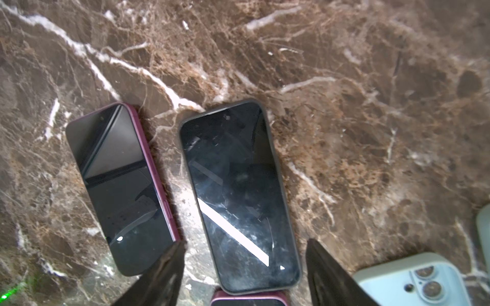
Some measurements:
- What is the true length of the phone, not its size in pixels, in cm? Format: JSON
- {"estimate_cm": 15.5}
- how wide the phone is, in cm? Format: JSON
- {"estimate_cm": 7.4}
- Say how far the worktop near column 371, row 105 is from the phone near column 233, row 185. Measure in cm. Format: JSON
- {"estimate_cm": 12.1}
